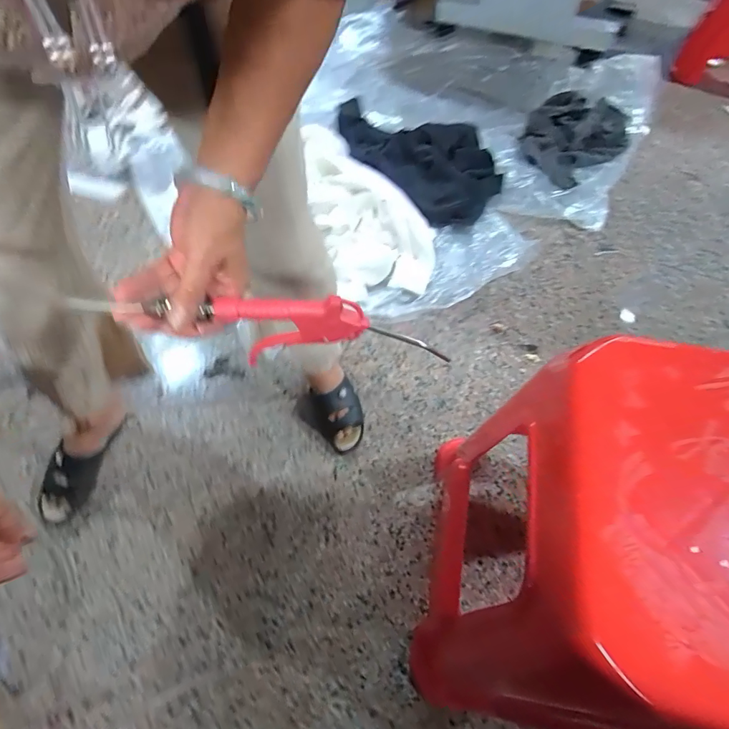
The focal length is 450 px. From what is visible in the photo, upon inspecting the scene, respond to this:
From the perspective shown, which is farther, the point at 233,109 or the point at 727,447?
the point at 727,447

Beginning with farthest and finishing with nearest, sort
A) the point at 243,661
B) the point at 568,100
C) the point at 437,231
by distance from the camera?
1. the point at 568,100
2. the point at 437,231
3. the point at 243,661

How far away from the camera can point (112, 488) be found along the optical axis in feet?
2.79

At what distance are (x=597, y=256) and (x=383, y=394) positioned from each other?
0.69 meters

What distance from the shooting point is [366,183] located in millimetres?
1132

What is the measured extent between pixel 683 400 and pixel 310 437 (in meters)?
0.65

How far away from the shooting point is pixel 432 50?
1578 millimetres

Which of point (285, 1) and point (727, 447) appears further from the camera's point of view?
point (727, 447)

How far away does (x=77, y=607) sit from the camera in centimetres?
74.6

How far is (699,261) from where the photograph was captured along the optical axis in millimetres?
1187

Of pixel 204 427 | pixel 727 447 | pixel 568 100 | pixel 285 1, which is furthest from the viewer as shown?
pixel 568 100

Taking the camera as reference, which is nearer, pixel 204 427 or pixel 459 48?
pixel 204 427

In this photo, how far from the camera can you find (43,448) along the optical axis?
2.871 ft

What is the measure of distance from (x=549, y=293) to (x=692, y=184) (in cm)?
68.7

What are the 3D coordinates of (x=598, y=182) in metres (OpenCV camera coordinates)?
(0.641, -0.498, 1.224)

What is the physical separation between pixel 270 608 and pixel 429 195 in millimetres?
1028

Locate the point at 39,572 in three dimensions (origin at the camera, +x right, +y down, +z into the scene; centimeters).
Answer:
(-56.0, 35.8, 76.9)

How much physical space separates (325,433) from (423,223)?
580 mm

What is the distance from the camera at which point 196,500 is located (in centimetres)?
84.0

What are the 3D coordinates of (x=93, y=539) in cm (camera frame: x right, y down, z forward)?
(-48.7, 31.5, 80.3)

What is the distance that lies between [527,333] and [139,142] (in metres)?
1.19

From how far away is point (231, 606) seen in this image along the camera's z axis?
750 mm

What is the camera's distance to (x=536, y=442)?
453mm
